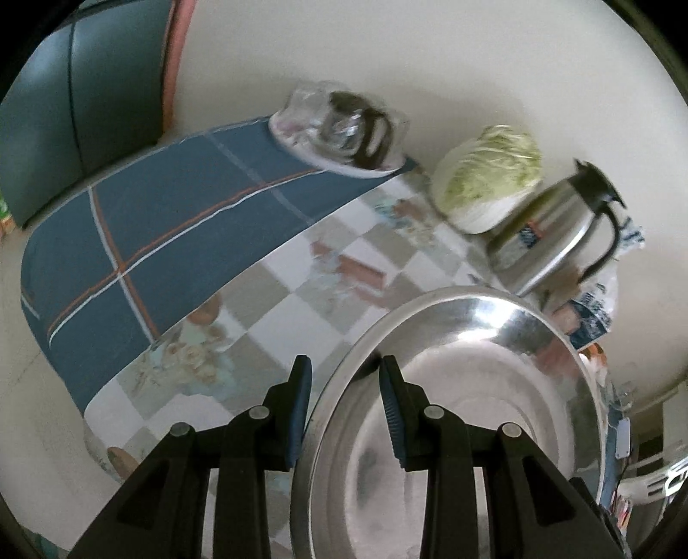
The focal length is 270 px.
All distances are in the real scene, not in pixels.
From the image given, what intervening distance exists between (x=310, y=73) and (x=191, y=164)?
1.507 feet

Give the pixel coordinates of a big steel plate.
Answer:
[465, 413]

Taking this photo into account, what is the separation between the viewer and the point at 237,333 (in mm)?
217

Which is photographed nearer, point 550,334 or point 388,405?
point 388,405

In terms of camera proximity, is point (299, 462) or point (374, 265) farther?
point (374, 265)

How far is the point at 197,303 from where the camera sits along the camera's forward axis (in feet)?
0.712

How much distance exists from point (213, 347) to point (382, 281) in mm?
196

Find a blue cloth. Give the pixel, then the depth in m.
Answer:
[151, 241], 0.227 m

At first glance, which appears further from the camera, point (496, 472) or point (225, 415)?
point (225, 415)

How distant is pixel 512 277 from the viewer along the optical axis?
392mm

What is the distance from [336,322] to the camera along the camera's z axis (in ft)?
0.842

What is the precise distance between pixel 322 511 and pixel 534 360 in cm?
17.5

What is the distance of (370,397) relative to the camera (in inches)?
5.04

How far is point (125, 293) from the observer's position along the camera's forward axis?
19.1cm

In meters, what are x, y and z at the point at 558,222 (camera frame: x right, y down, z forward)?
(0.339, -0.114, 0.299)

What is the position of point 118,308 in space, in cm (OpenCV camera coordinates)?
(-21.1, 1.2, 18.2)

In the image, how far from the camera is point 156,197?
0.835ft

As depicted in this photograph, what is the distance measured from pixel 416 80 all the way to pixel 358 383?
1.940 feet

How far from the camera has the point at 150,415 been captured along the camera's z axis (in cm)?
15.2
